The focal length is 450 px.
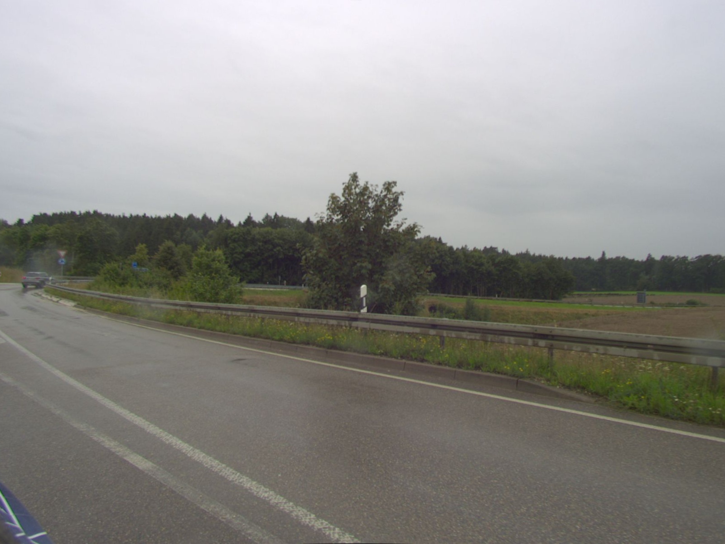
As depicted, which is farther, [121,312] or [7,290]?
[7,290]

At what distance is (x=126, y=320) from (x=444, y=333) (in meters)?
14.6

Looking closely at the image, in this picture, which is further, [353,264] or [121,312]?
[121,312]

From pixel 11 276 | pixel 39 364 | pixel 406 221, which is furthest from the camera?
pixel 11 276

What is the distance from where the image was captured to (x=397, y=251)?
1541 cm

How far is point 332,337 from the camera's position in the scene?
9.35 meters

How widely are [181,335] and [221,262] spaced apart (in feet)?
47.3

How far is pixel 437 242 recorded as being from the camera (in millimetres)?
14980

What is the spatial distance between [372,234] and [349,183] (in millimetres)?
2630

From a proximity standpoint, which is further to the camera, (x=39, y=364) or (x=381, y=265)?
(x=381, y=265)

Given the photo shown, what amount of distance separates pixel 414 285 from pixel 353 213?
115 inches

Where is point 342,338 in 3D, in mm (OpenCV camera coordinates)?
(-429, 1371, 9635)

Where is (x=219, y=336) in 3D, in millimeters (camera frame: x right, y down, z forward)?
(-3832, 1680, 12145)

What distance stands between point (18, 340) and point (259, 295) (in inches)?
2488

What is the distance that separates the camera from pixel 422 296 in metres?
14.9

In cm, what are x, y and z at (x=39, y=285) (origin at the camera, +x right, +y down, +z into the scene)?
(-3318, 139, 4619)

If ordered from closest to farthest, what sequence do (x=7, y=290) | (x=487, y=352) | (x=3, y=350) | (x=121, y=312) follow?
(x=3, y=350) → (x=487, y=352) → (x=121, y=312) → (x=7, y=290)

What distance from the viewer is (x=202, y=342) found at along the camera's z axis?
1105 cm

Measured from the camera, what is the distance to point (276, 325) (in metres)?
11.7

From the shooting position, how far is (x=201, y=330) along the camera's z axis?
13.0m

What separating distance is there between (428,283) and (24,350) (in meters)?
10.3

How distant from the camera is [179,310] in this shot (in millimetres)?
15871

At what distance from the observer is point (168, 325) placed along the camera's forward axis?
14734 mm
